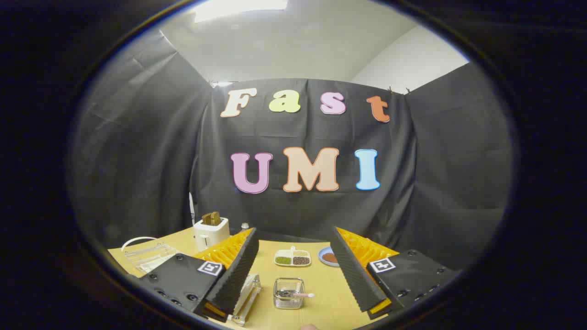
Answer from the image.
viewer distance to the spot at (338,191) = 957mm
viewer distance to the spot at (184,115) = 898mm
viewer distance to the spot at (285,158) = 1023mm
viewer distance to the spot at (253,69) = 1886mm
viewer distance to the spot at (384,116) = 1046mm
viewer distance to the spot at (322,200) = 953mm
